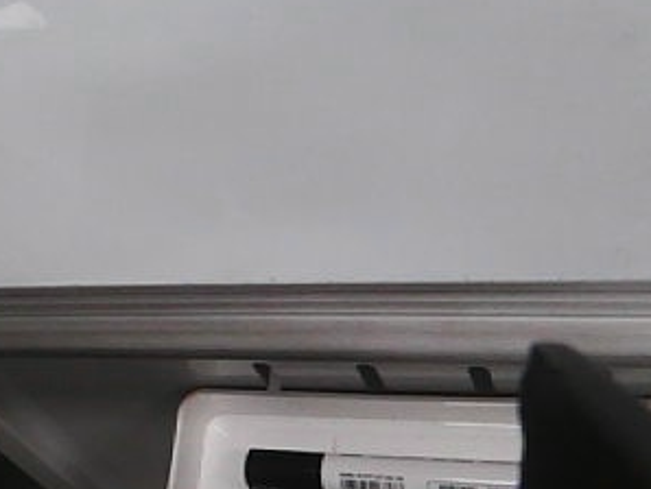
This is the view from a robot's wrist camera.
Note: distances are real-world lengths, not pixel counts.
Between the spot at (195, 221) and the spot at (625, 330), the distance is 4.2 inches.
From the viewpoint of this photo, the spot at (625, 330) is 10.0 inches away.
The distance from the camera to the spot at (81, 62) is 10.6 inches.
